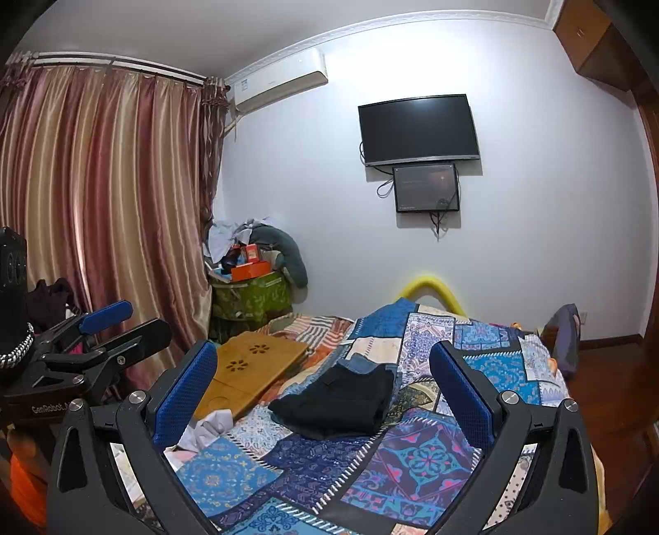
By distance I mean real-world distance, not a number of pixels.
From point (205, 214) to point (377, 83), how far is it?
168.8cm

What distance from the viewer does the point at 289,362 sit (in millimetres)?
833

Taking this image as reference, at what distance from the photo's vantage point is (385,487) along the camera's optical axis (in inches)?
10.13

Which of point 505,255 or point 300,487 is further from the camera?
point 505,255

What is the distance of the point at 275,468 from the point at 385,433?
0.211 meters

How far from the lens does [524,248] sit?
119.1 centimetres

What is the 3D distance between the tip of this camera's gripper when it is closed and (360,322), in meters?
0.844

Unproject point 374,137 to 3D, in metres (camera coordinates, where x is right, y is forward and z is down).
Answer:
(0.319, 1.397, -0.854)

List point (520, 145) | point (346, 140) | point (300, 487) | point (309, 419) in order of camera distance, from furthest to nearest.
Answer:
point (346, 140), point (520, 145), point (309, 419), point (300, 487)

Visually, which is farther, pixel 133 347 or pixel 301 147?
pixel 301 147

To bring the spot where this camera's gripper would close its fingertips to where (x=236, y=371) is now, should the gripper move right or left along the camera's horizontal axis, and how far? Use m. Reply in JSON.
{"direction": "left", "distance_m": 0.295}

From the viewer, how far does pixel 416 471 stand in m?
0.286

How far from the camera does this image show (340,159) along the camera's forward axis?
1.610 meters

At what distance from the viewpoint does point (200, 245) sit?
178.2cm

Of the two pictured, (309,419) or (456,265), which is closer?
(309,419)

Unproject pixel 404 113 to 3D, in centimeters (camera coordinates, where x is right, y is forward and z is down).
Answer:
(49.5, 126.7, -97.8)

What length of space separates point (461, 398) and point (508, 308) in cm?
169.0

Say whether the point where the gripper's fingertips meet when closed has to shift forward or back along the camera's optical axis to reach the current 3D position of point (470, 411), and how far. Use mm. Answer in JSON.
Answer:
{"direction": "back", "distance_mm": 57}

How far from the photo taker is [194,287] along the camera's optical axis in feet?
5.441

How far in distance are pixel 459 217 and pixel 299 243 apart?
1.148m

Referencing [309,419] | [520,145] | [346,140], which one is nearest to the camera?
[309,419]

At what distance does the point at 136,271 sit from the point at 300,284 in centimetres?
117.0

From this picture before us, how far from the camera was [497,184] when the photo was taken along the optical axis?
46.72 inches

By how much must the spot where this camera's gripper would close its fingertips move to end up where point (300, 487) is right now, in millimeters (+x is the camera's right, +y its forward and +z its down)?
(-34, 145, 277)

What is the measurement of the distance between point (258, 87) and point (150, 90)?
908mm

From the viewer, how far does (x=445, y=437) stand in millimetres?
349

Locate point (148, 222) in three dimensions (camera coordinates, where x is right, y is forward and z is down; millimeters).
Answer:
(-1175, 1389, -350)
